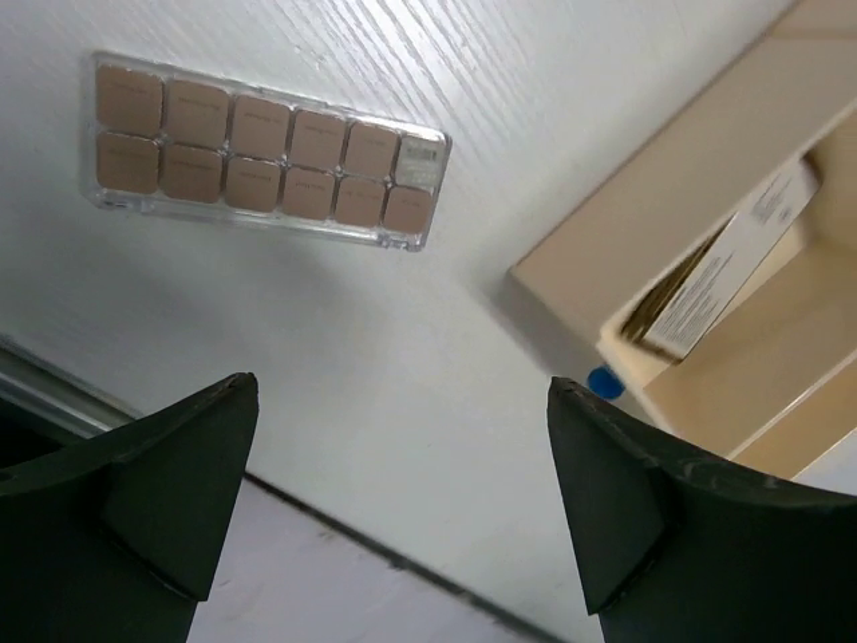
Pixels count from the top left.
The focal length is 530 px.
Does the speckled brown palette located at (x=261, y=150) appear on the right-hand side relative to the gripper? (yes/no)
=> no
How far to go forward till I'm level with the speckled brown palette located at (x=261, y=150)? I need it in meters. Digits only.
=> 0.089
